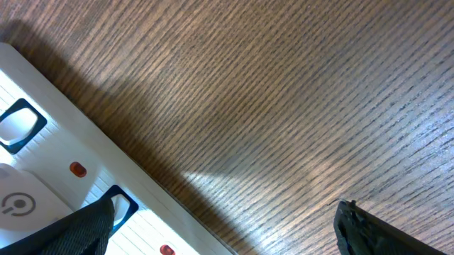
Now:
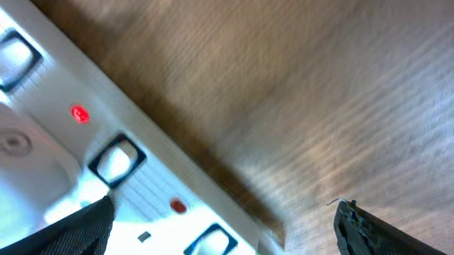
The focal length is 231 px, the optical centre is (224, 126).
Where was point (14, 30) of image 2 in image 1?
[24, 100]
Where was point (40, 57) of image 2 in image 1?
[45, 122]
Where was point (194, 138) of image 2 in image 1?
[182, 184]
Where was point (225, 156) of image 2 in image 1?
[210, 199]
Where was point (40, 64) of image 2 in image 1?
[44, 127]
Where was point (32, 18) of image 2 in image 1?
[39, 86]
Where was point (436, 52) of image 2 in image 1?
[379, 109]
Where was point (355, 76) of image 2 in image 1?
[316, 128]
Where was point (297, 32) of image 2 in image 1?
[265, 93]
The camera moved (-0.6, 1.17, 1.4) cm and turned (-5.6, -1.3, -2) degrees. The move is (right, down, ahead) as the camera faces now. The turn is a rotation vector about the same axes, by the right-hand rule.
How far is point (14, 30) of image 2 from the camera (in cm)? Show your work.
Match in image 1: (24, 100)
Lens distortion: small
With the camera's turn undone = (24, 100) rotated by (5.6, 1.3, 2) degrees = (31, 71)
Disparity in y = 71 − 30 = 41 px
Pixels from centre = 71 − 126 = -55 px
Depth = (focal length × move down − pixels from centre × move ahead) ÷ disparity = (231 × 1.17 − (-55) × 1.4) ÷ 41 = (270.27 − (-77)) ÷ 41 = 347.27 ÷ 41 = 8.5 cm
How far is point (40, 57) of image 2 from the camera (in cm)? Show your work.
Match in image 1: (45, 122)
Lens distortion: small
With the camera's turn undone = (45, 122) rotated by (5.6, 1.3, 2) degrees = (53, 93)
Disparity in y = 93 − 57 = 36 px
Pixels from centre = 93 − 126 = -33 px
Depth = (focal length × move down − pixels from centre × move ahead) ÷ disparity = (231 × 1.17 − (-33) × 1.4) ÷ 36 = (270.27 − (-46.2)) ÷ 36 = 316.47 ÷ 36 = 8.8 cm
